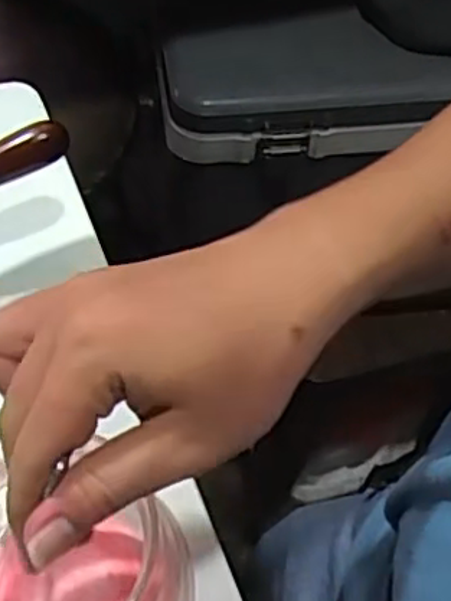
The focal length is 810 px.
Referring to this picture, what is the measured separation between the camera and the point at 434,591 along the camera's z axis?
30.2 centimetres

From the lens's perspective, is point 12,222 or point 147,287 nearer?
point 147,287

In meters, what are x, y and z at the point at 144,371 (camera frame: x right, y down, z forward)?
(-0.025, 0.021, 0.257)

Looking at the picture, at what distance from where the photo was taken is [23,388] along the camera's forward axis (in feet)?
0.926

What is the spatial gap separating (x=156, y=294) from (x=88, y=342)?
1.09 inches

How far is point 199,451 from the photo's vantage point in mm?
270

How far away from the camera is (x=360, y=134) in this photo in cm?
73.4

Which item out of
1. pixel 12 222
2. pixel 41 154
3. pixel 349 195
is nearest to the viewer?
pixel 349 195

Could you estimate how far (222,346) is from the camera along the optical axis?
263 mm

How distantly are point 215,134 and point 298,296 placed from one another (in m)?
0.458

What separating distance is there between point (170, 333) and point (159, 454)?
4.0 centimetres

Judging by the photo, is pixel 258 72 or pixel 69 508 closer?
pixel 69 508

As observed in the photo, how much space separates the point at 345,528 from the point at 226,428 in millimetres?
359

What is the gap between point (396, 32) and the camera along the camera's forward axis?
29.18 inches

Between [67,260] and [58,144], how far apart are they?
0.244 ft

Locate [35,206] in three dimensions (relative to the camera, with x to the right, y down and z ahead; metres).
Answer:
(-0.116, -0.057, 0.488)

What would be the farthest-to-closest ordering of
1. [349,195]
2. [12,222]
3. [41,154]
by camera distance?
[12,222]
[41,154]
[349,195]

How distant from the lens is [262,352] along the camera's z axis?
0.270 meters

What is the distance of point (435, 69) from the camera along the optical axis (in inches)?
28.24

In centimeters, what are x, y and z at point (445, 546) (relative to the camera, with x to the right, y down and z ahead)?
(7.5, 8.3, 30.0)

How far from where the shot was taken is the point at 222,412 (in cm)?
26.9

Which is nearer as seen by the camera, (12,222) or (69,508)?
(69,508)

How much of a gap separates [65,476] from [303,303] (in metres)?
0.094
